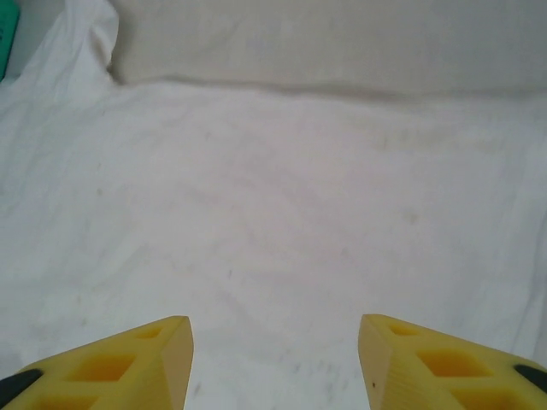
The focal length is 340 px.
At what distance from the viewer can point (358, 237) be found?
0.252m

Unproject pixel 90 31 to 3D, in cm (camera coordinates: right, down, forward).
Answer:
(-22.1, -21.6, 41.0)

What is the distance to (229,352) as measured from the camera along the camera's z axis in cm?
28.2

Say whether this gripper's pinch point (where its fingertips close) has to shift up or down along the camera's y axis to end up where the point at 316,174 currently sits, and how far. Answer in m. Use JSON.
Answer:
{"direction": "up", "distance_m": 0.060}

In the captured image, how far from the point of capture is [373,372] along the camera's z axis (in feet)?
0.264

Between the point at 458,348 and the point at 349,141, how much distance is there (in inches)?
8.36

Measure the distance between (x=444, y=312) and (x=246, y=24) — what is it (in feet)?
0.973

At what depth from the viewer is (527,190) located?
0.214 meters

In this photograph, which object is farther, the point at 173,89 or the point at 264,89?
the point at 173,89

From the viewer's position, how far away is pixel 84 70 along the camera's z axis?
40.5cm

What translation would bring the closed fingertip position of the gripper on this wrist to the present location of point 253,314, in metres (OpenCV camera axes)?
(-0.015, 0.055, 0.186)

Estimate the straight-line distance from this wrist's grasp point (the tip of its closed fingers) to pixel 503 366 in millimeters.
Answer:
52

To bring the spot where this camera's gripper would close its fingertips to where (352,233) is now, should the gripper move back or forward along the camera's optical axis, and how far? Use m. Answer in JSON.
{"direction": "forward", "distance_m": 0.162}

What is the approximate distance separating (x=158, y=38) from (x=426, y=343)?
0.391 metres

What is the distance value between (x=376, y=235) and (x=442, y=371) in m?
0.182

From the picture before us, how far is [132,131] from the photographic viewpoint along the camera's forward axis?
360mm

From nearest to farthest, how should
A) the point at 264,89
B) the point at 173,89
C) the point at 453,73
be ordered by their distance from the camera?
the point at 453,73, the point at 264,89, the point at 173,89

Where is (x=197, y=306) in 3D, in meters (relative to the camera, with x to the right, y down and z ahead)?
(-0.064, 0.090, 0.300)

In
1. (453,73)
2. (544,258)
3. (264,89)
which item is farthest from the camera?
(264,89)

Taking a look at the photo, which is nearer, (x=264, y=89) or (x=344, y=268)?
(x=344, y=268)

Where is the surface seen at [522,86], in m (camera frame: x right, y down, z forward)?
(0.169, -0.080, 0.222)

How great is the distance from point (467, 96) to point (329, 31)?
12.3 cm

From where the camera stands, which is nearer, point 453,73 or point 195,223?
point 453,73

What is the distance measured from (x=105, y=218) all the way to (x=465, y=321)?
0.341 metres

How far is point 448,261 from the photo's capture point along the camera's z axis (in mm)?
227

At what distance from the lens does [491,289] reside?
215 millimetres

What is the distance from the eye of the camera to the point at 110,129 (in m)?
0.373
